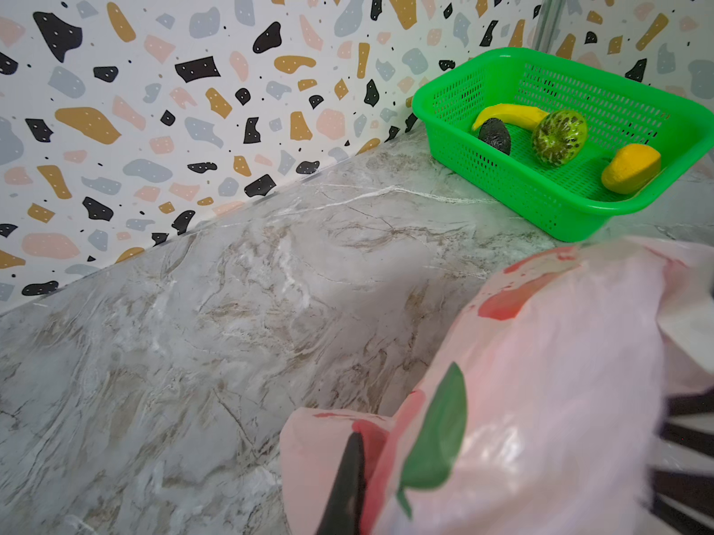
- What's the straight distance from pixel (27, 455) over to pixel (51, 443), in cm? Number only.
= 2.7
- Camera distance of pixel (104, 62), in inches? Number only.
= 15.1
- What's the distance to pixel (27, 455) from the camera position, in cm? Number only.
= 36.1
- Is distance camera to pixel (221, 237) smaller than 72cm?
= yes
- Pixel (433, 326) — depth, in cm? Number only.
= 37.6
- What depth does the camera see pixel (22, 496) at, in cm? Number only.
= 33.6
